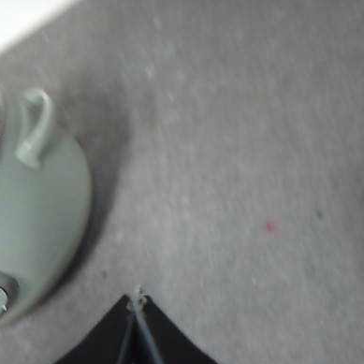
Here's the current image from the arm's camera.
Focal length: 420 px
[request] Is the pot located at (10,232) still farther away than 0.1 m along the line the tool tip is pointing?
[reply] yes
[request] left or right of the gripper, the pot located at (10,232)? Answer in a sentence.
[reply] The answer is left.
